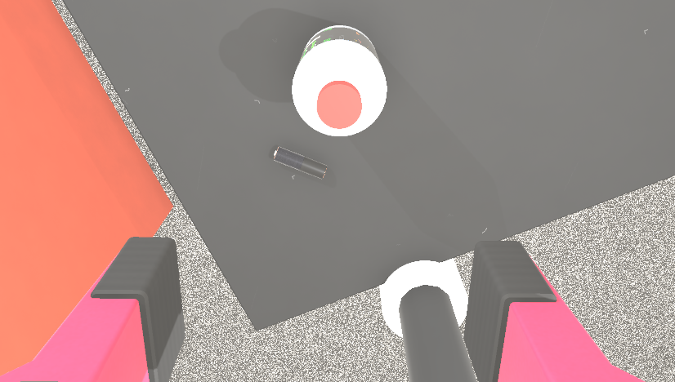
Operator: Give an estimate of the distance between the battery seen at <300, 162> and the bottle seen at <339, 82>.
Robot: Approx. 0.180 meters
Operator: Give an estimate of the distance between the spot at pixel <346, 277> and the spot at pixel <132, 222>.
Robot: Approx. 0.629 meters
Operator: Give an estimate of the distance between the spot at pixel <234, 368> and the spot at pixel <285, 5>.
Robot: Approx. 1.148 meters
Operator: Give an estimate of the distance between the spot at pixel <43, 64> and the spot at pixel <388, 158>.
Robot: Approx. 0.750 meters
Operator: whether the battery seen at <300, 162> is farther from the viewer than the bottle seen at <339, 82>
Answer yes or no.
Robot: Yes
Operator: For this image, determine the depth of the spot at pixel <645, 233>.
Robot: Approx. 1.312 meters
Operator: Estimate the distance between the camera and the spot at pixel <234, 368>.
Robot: Approx. 1.459 meters
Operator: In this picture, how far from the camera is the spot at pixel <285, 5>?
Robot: Approx. 0.510 meters
